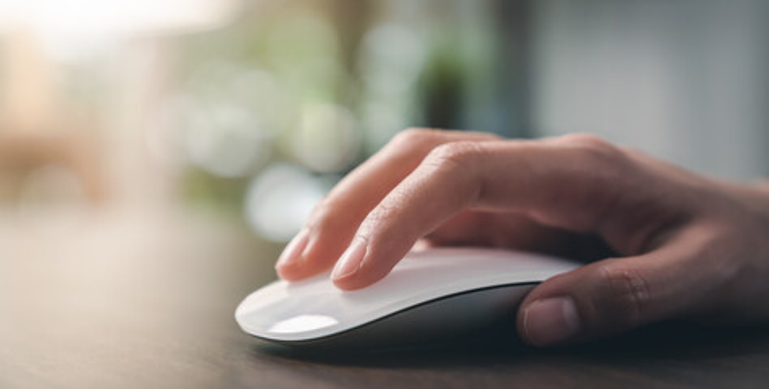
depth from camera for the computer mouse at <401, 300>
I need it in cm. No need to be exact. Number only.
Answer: 30
